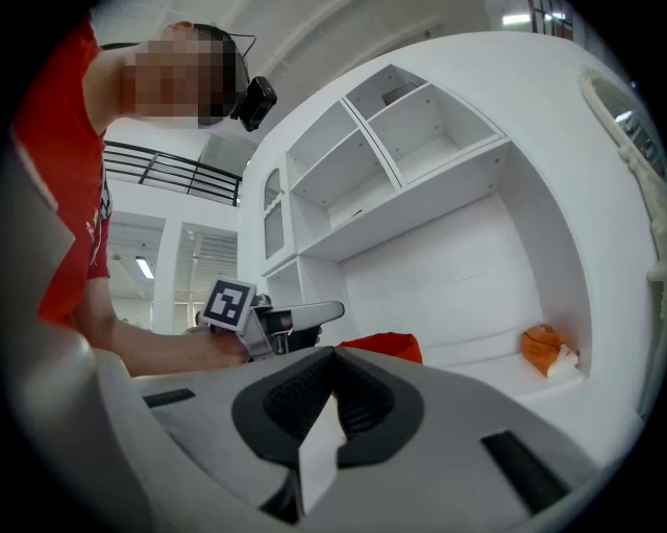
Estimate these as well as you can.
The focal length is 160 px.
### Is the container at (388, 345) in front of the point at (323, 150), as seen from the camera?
Yes.

